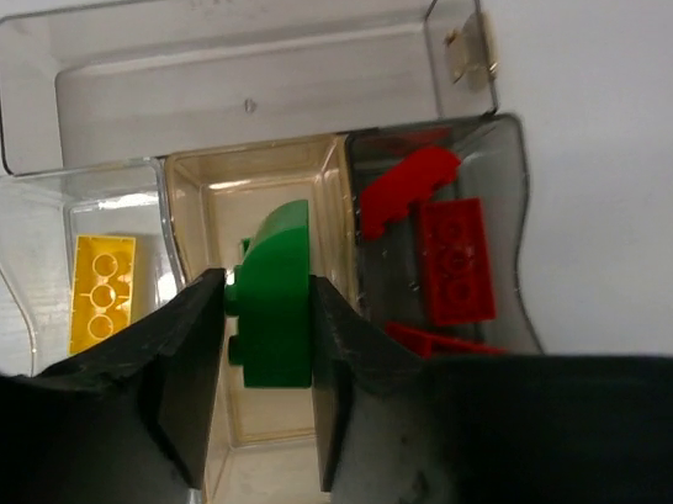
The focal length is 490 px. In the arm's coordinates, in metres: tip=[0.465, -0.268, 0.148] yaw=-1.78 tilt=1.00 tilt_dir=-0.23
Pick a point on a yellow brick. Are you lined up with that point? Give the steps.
Yellow brick: pixel (101, 287)
Going straight down, the gripper lands at: (263, 283)
Error right in the image ≈ -0.085 m
Error up in the image ≈ -0.002 m
Image right, in the arm's axes = (cos(yaw), sin(yaw)) = (cos(-1.78), sin(-1.78)) = (-0.208, -0.978)
Image up, in the arm's axes = (-sin(yaw), cos(yaw)) = (0.978, -0.208)
Move = error right · image right + error up · image up = -0.085 · (-0.208, -0.978) + (-0.002) · (0.978, -0.208) = (0.016, 0.084) m
Goal = tip + move = (0.465, -0.268) + (0.016, 0.084) = (0.481, -0.184) m
Length of the move = √(0.016² + 0.084²) = 0.086 m
Lined up (within 0.02 m)? 0.086 ≥ 0.02, so no
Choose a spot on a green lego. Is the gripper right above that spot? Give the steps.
Green lego: pixel (277, 281)
Going straight down, the gripper lands at: (263, 283)
Error right in the image ≈ 0.004 m
Error up in the image ≈ 0.001 m
Image right, in the arm's axes = (cos(yaw), sin(yaw)) = (cos(-1.78), sin(-1.78)) = (-0.208, -0.978)
Image up, in the arm's axes = (-sin(yaw), cos(yaw)) = (0.978, -0.208)
Move = error right · image right + error up · image up = 0.004 · (-0.208, -0.978) + 0.001 · (0.978, -0.208) = (0.000, -0.004) m
Goal = tip + move = (0.465, -0.268) + (0.000, -0.004) = (0.465, -0.272) m
Length of the move = √(0.000² + (-0.004)²) = 0.004 m
Lined up (within 0.02 m)? 0.004 < 0.02, so yes
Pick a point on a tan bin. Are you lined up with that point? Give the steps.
Tan bin: pixel (259, 441)
Going straight down, the gripper lands at: (263, 283)
Error right in the image ≈ -0.004 m
Error up in the image ≈ -0.087 m
Image right, in the arm's axes = (cos(yaw), sin(yaw)) = (cos(-1.78), sin(-1.78)) = (-0.208, -0.978)
Image up, in the arm's axes = (-sin(yaw), cos(yaw)) = (0.978, -0.208)
Move = error right · image right + error up · image up = -0.004 · (-0.208, -0.978) + (-0.087) · (0.978, -0.208) = (-0.084, 0.022) m
Goal = tip + move = (0.465, -0.268) + (-0.084, 0.022) = (0.381, -0.246) m
Length of the move = √((-0.084)² + 0.022²) = 0.087 m
Lined up (within 0.02 m)? 0.087 ≥ 0.02, so no
